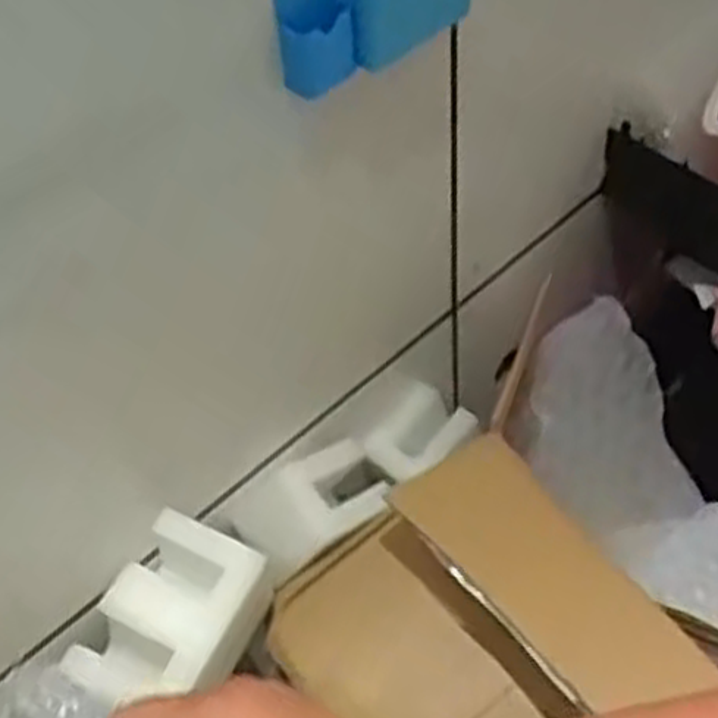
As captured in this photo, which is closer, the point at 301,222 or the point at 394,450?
the point at 301,222

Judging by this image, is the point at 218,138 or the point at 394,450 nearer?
the point at 218,138

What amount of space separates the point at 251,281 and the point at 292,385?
13.7 centimetres

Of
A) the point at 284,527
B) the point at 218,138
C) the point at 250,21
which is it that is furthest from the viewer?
the point at 284,527

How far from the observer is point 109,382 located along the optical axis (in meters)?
1.14

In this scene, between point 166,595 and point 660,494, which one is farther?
point 660,494

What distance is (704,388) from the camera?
60.21 inches

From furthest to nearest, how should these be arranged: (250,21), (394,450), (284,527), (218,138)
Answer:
(394,450) > (284,527) > (218,138) > (250,21)

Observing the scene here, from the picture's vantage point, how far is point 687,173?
1218 mm

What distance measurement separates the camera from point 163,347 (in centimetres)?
111.6

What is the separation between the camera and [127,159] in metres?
1.00

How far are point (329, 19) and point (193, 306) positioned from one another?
0.34 meters

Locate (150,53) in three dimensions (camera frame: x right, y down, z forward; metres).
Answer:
(-0.166, -0.244, 0.913)

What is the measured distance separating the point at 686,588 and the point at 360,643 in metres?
0.48

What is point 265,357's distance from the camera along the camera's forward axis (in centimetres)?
112.6

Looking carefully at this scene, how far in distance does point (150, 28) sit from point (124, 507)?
0.52 meters

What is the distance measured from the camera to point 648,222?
4.344ft

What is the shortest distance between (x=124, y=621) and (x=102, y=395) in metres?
0.25

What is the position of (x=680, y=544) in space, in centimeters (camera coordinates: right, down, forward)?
(37.4, 21.5, 129.8)

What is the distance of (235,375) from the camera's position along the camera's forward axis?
3.736 feet

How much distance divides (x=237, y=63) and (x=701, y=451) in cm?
101.0

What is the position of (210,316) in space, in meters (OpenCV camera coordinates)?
(-0.143, -0.041, 1.096)

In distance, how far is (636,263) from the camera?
1393mm
